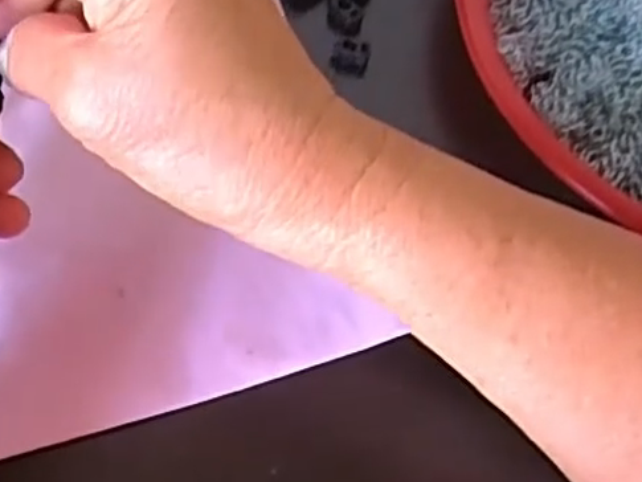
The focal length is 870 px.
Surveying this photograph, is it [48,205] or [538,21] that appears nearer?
[48,205]

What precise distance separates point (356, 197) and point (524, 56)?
0.497ft

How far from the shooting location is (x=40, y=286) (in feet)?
0.998

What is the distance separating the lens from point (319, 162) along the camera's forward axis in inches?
8.87

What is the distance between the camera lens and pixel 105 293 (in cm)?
30.7

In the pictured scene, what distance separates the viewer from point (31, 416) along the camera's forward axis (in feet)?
0.935

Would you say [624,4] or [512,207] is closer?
[512,207]

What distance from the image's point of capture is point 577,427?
10.03 inches

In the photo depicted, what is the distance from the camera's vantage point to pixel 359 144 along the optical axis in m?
0.232

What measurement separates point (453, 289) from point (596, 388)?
5.1 cm

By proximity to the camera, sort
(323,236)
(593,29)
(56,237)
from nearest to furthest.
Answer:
(323,236) → (56,237) → (593,29)

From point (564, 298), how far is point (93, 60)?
13.9 cm

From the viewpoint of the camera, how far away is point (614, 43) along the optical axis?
0.347 metres

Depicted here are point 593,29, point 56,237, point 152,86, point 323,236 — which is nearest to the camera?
point 152,86

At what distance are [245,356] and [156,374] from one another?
3.1cm

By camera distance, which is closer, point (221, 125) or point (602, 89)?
point (221, 125)

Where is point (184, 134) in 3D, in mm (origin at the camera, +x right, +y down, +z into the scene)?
(-34, -26, 215)

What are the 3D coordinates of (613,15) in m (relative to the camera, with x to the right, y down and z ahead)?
(0.116, -0.090, 0.355)

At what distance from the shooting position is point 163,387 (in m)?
0.295

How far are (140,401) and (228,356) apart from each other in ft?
0.109

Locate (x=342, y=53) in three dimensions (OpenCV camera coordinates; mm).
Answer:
(8, -78, 367)

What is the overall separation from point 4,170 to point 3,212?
1.4 cm

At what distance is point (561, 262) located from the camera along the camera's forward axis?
242 millimetres
